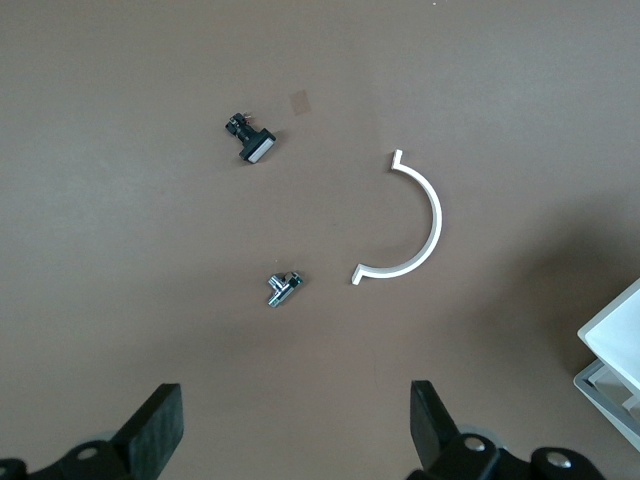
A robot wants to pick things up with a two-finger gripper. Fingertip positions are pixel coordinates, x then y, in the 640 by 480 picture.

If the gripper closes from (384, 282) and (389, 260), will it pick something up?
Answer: Yes

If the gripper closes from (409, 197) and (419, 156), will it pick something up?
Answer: Yes

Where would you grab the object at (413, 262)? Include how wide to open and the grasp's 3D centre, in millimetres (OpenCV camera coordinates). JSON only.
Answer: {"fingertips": [[422, 233], [445, 241]], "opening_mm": 35, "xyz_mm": [156, -10, 546]}

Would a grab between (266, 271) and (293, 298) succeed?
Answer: Yes

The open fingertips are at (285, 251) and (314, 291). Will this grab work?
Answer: No

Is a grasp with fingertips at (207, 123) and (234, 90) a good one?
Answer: No

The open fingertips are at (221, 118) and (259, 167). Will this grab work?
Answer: Yes

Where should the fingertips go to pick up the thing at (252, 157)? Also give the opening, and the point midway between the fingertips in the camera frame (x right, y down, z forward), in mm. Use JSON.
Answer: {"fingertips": [[239, 163], [271, 123]], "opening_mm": 70, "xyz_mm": [-92, -138, 531]}

